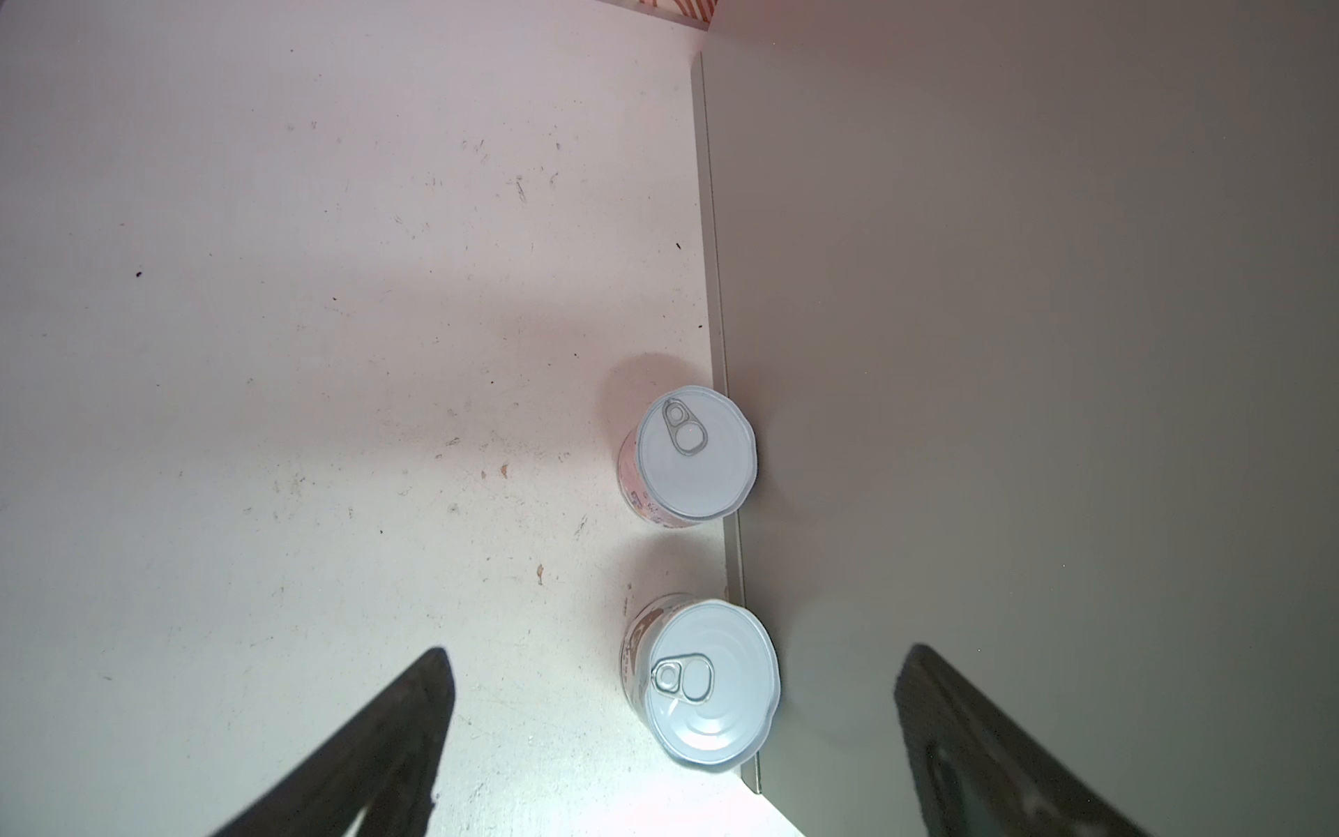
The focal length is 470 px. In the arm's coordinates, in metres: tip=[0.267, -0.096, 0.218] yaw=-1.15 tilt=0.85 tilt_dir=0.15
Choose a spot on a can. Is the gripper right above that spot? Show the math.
Can: pixel (699, 655)
Going straight down, the gripper lands at: (567, 621)
Offset right in the image ≈ 0.062 m
Offset up in the image ≈ -0.013 m
Image right, in the arm's axes = (cos(yaw), sin(yaw)) = (cos(-1.15), sin(-1.15)) = (0.408, -0.913)
Image up, in the arm's axes = (-sin(yaw), cos(yaw)) = (0.913, 0.408)
Move = offset right × image right + offset up × image up = 0.062 × (0.408, -0.913) + (-0.013) × (0.913, 0.408) = (0.013, -0.062) m
Target = tip + move = (0.267, -0.096) + (0.013, -0.062) = (0.280, -0.158) m
Distance to move = √(0.013² + (-0.062)²) = 0.063 m
Lined up (within 0.02 m)? 0.063 ≥ 0.02, so no
